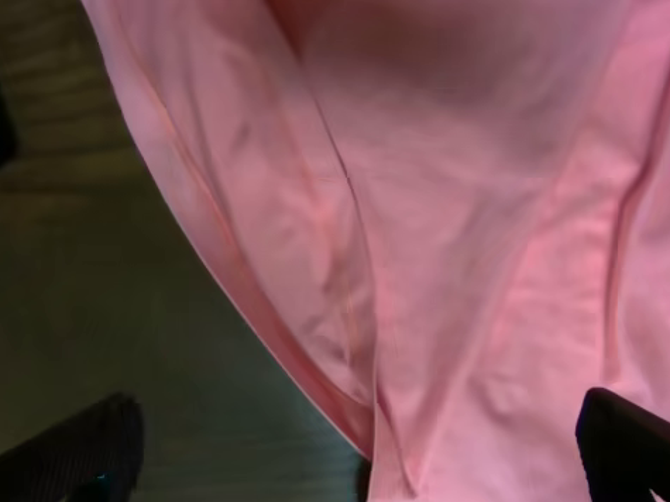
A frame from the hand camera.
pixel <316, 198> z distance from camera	208 mm
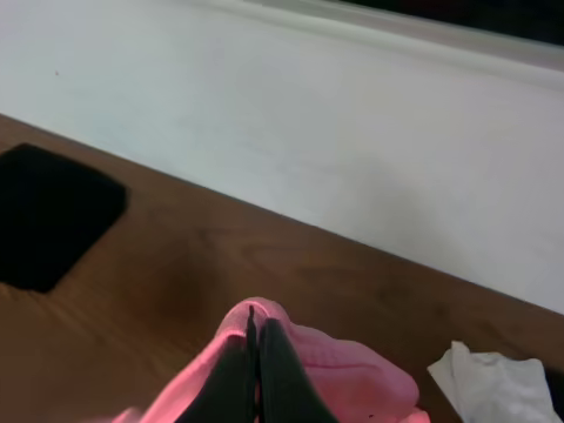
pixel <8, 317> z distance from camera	560 mm
